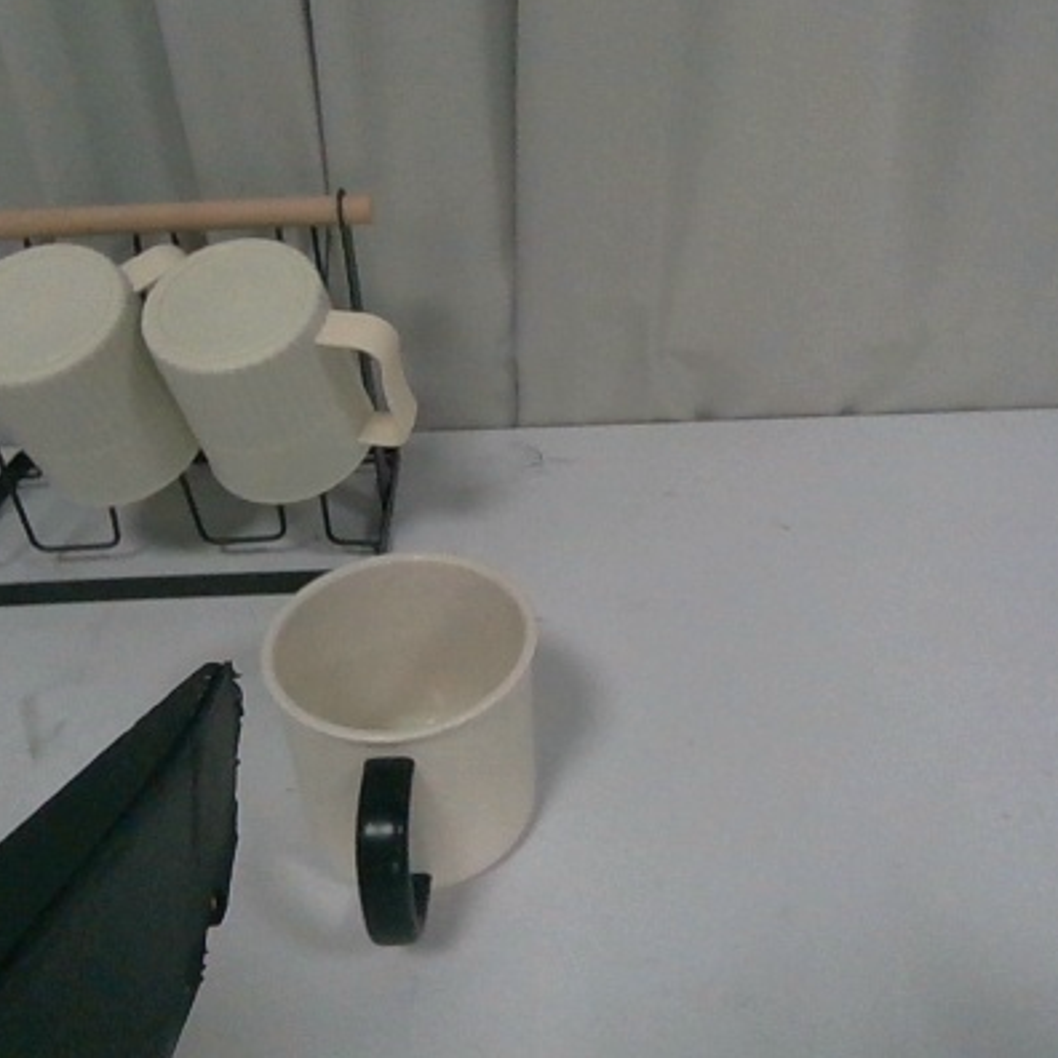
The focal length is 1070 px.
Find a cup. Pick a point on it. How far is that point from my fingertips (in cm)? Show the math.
Where the fingertips would meet: pixel (626, 668), depth ≈ 10.0 cm
Cup: pixel (396, 663), depth ≈ 43.1 cm
Ahead = object depth - fingertip depth = 43.1 - 10.0 = 33.1 cm
Right of the fingertips ≈ -6.7 cm
Down from the fingertips ≈ 7.2 cm
Straight-line distance = √(ahead² + right² + down²) = √(33.1² + (-6.7)² + 7.2²) = 34.5 cm
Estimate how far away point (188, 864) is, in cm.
8.6
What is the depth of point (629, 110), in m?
0.510
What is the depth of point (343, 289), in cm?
52.6
